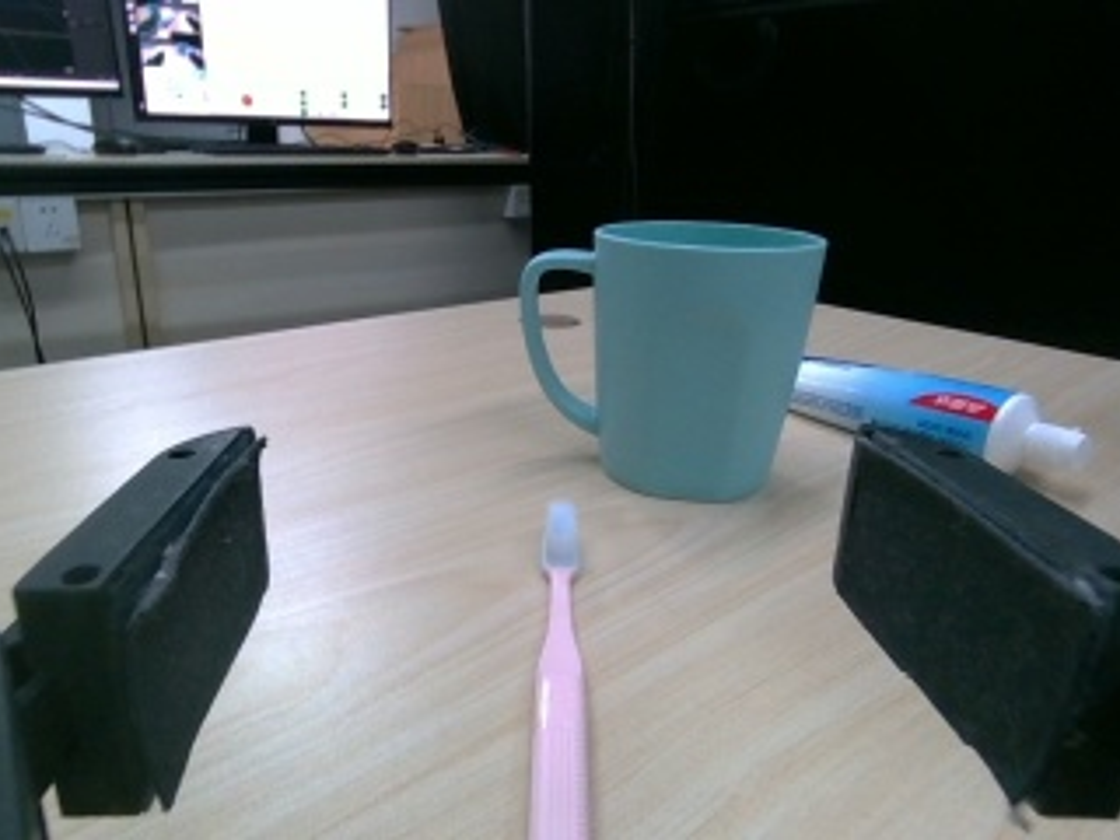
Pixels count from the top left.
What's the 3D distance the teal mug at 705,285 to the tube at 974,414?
Close to 15.0 cm.

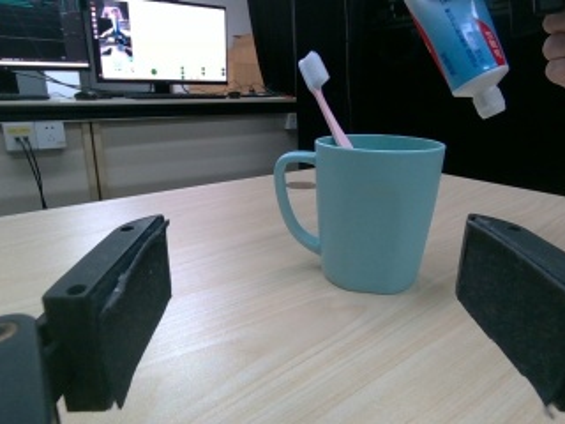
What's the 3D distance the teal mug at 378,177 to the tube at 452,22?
Close to 12.1 cm.

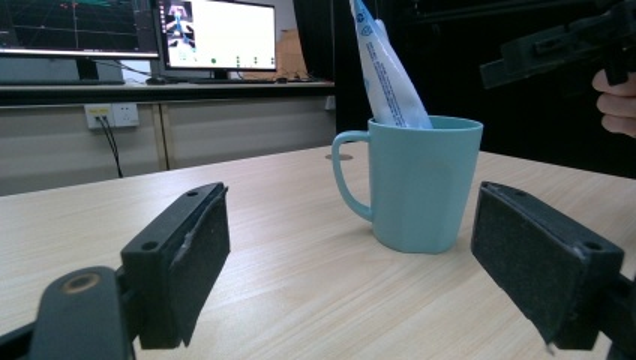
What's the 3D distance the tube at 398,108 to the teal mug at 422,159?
Close to 5.2 cm.

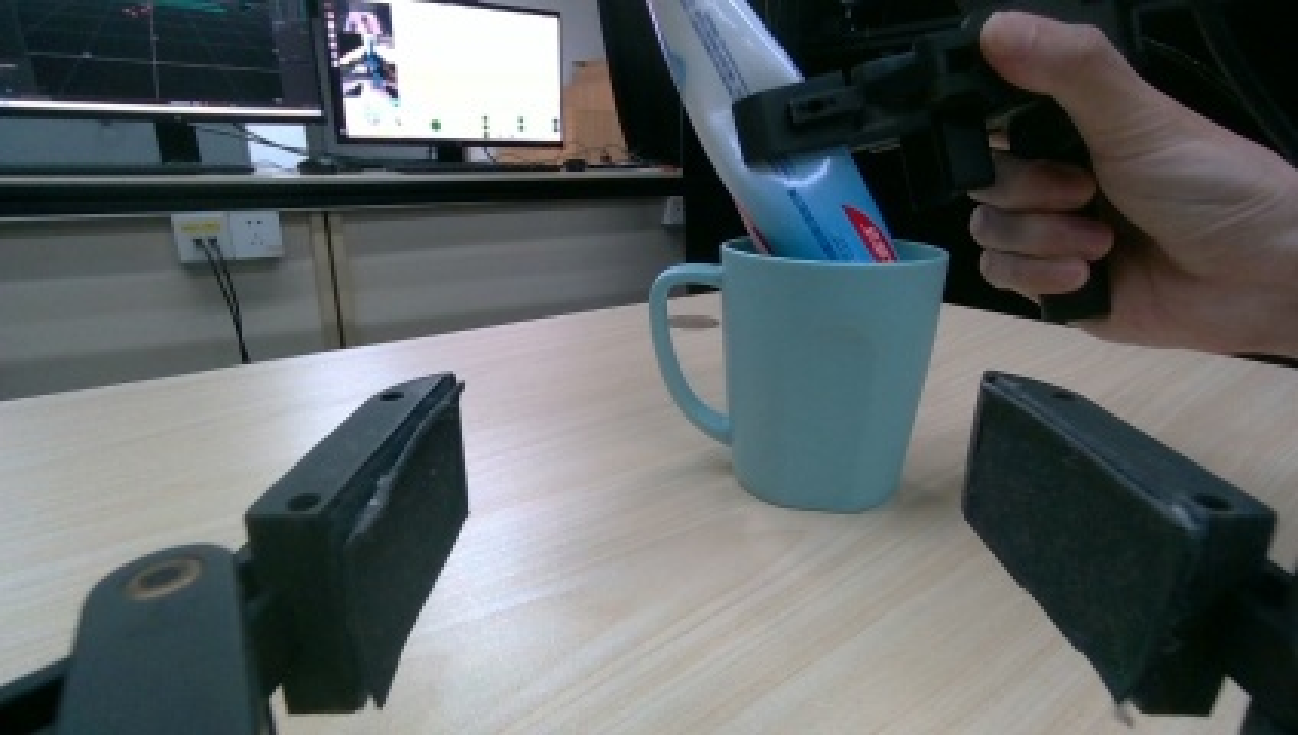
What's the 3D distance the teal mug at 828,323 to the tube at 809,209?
Close to 4.1 cm.

